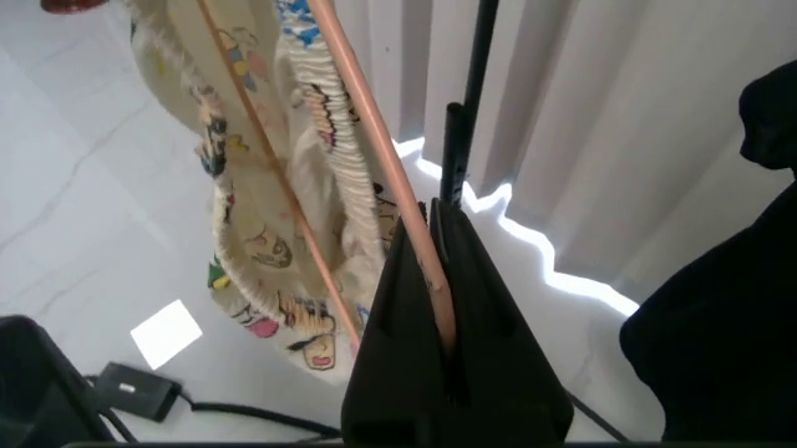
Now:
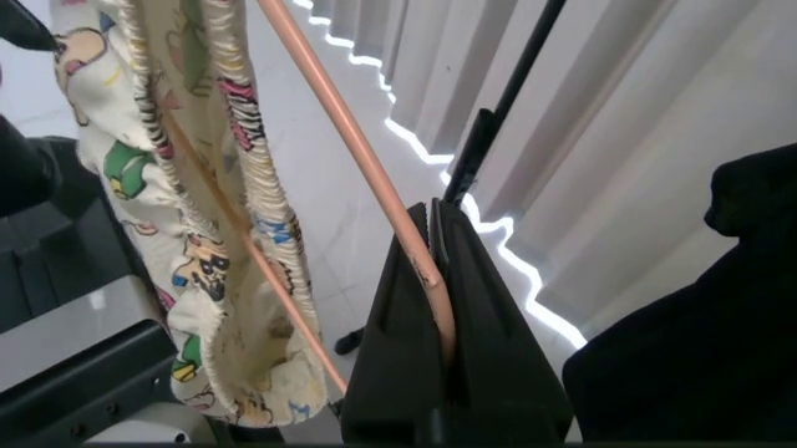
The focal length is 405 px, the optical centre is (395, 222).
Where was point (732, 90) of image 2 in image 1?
out of view
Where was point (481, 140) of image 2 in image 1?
[460, 138]
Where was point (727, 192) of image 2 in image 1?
[761, 117]
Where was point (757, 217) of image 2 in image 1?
out of view
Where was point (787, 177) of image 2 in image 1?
out of view
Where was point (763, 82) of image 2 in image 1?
out of view
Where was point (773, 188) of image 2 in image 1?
out of view
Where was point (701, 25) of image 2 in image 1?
out of view
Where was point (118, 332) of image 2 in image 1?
out of view
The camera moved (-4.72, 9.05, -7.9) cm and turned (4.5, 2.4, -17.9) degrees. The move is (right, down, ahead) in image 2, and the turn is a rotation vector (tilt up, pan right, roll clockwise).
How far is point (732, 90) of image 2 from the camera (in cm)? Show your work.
Match in image 1: out of view, so can't triangulate
Estimated depth ≈ 68.1 cm
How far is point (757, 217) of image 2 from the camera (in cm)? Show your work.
Match in image 1: out of view, so can't triangulate
Estimated depth ≈ 50.8 cm
